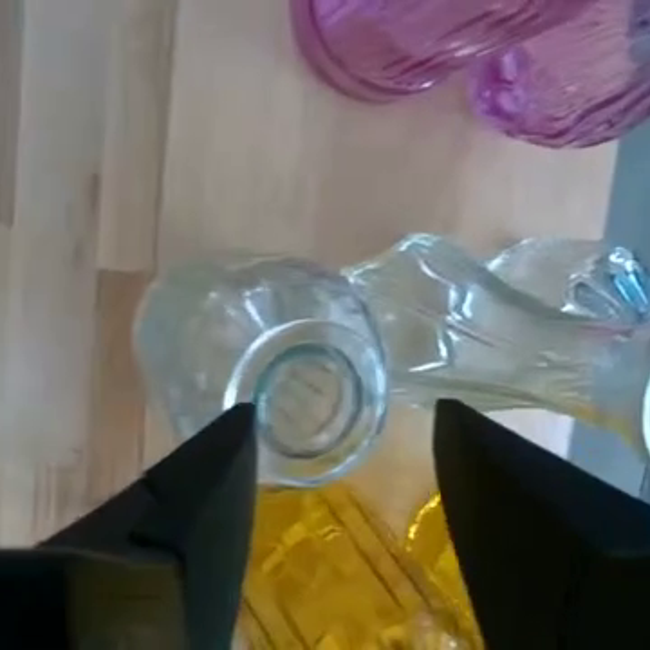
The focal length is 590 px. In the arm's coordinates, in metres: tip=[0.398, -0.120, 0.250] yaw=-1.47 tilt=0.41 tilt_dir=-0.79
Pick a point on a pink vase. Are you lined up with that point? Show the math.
Pink vase: pixel (573, 87)
Spot straight below the gripper: (172, 312)
Offset right in the picture ≈ 0.102 m
Offset up in the picture ≈ 0.086 m
Picture right, in the arm's axes = (cos(yaw), sin(yaw)) = (cos(-1.47), sin(-1.47)) = (0.101, -0.995)
Picture up, in the arm's axes = (-sin(yaw), cos(yaw)) = (0.995, 0.101)
Move = offset right * picture right + offset up * picture up = 0.102 * (0.101, -0.995) + 0.086 * (0.995, 0.101) = (0.096, -0.093) m
Goal = tip + move = (0.398, -0.120) + (0.096, -0.093) = (0.494, -0.213) m
Distance to move = sqrt(0.096^2 + (-0.093)^2) = 0.134 m
Lined up (within 0.02 m)? 0.134 >= 0.02, so no
